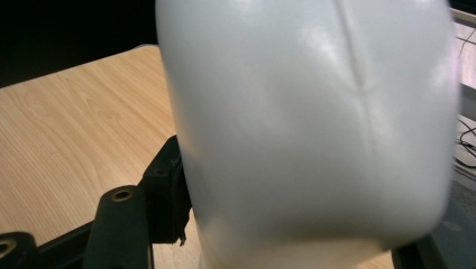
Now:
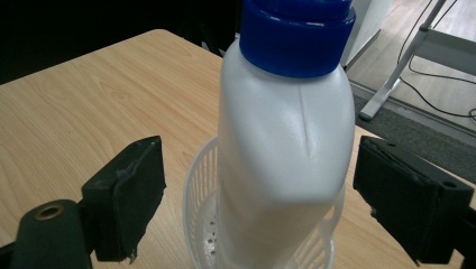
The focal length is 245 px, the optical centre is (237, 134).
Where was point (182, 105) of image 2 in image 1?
[171, 130]
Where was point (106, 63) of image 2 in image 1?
[94, 78]
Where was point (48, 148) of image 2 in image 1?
[27, 170]
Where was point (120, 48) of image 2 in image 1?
[110, 63]
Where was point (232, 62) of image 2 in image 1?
moved
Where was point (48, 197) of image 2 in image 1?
[24, 227]
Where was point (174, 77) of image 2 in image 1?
[164, 99]
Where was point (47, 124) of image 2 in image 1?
[28, 143]
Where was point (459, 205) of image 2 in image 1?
on the gripper
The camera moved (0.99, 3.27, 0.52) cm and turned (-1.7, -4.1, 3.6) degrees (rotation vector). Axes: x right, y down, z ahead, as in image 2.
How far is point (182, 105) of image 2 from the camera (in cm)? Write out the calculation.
Same point in image 1: (171, 130)
Lens distortion: small
With the camera's turn undone = (171, 130) rotated by (1.7, 4.1, -3.6) degrees = (189, 126)
Parallax in y = 126 - 105 = 21 px
Pixels from centre = 126 - 134 = -8 px
Depth = (focal length * move down - pixels from centre * move ahead) / parallax = (245 * 3.27 - (-8) * 0.52) / 21 = (801.15 - (-4.16)) / 21 = 805.31 / 21 = 38.3 cm
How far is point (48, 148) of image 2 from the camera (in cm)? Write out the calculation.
Same point in image 1: (27, 170)
Lens distortion: small
With the camera's turn undone = (27, 170) rotated by (1.7, 4.1, -3.6) degrees = (59, 173)
Parallax in y = 173 - 148 = 25 px
Pixels from centre = 173 - 134 = 39 px
Depth = (focal length * move down - pixels from centre * move ahead) / parallax = (245 * 3.27 - 39 * 0.52) / 25 = (801.15 - 20.28) / 25 = 780.87 / 25 = 31.2 cm
